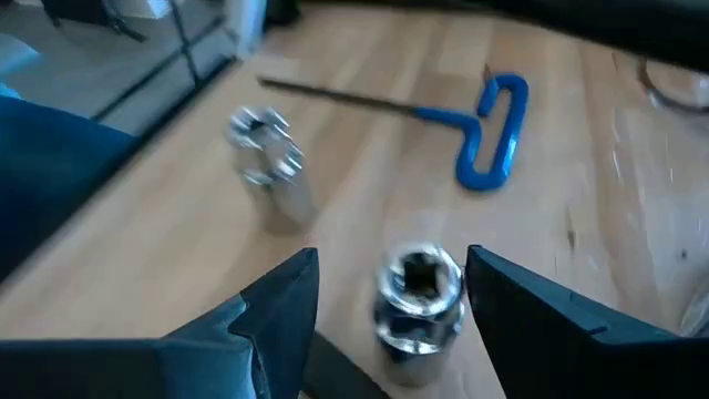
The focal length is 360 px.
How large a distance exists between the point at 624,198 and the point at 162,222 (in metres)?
0.23

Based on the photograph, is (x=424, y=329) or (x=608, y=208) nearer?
(x=424, y=329)

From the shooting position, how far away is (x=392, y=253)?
16.5cm

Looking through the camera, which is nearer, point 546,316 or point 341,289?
point 546,316

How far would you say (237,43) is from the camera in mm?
294

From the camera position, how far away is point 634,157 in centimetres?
19.1

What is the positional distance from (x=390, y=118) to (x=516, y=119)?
76 millimetres

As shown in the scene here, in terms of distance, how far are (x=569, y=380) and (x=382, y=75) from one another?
0.23m

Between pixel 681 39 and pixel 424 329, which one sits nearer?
pixel 424 329

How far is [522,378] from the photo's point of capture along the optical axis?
7.6 cm

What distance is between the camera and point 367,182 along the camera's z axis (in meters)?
0.20

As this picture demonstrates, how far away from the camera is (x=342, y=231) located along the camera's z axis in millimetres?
175

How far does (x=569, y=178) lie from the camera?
18.5cm

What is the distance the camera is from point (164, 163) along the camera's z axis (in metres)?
0.22

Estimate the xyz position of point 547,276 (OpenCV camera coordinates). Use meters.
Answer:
(0.079, 0.032, 0.152)

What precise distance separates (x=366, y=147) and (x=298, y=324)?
0.14 m

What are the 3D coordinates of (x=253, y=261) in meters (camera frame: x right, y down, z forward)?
(-0.051, 0.028, 0.168)

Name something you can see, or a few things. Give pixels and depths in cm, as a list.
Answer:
- upright silver socket (415, 290): 11.2 cm
- hex key (493, 145): 20.2 cm
